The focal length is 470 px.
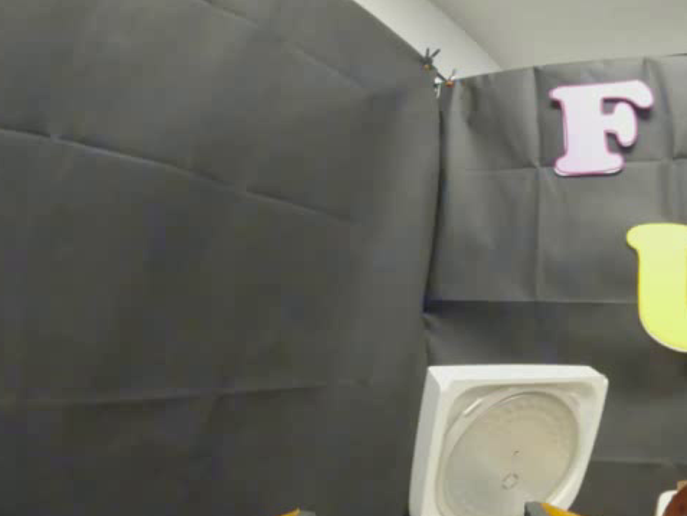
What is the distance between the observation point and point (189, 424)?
0.681 m

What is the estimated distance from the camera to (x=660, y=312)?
0.809m

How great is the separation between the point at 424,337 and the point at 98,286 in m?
0.836

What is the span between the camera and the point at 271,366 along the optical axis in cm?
82.9

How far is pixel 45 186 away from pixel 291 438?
668 mm

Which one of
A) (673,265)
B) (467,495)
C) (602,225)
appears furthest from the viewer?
(602,225)

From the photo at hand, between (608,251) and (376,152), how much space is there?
63.3cm

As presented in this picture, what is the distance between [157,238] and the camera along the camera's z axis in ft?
2.258

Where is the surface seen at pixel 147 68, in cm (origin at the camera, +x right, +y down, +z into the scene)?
(-34.7, -37.4, 68.4)

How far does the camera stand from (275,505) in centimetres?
76.0

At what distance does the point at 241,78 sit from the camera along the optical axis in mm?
840

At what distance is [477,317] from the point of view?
1095 mm

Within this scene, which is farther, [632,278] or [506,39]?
[506,39]

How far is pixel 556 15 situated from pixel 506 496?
3066 mm

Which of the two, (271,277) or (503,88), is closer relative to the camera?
(271,277)

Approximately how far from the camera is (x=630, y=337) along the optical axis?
0.843m

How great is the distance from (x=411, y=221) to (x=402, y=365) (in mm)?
430

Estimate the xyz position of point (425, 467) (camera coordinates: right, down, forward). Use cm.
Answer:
(8.2, 25.3, 43.8)

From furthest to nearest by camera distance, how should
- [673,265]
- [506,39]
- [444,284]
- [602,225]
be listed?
[506,39], [444,284], [602,225], [673,265]

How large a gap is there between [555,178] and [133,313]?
1.032 m

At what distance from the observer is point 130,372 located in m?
0.624

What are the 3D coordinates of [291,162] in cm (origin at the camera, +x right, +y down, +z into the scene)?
(-11.1, -22.4, 92.9)
